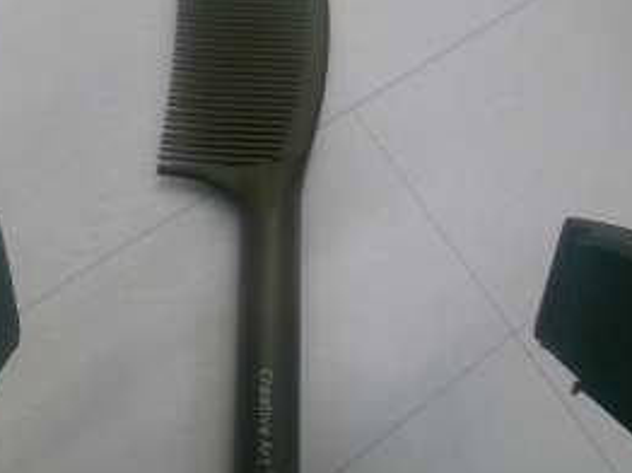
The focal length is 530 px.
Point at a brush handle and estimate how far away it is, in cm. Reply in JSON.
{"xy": [266, 452], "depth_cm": 14.2}
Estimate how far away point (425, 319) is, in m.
0.169
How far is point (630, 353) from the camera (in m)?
0.073
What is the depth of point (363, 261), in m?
0.170
